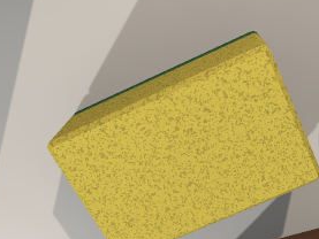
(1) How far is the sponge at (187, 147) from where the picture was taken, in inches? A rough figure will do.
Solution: 7 in.
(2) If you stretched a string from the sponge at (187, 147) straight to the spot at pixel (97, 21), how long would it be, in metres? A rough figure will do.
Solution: 0.07 m.
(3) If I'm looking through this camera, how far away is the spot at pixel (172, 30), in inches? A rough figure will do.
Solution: 8 in.
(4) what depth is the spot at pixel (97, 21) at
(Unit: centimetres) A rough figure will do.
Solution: 20 cm.
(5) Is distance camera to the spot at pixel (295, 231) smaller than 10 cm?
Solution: No.
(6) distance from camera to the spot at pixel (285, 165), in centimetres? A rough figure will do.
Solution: 17 cm.
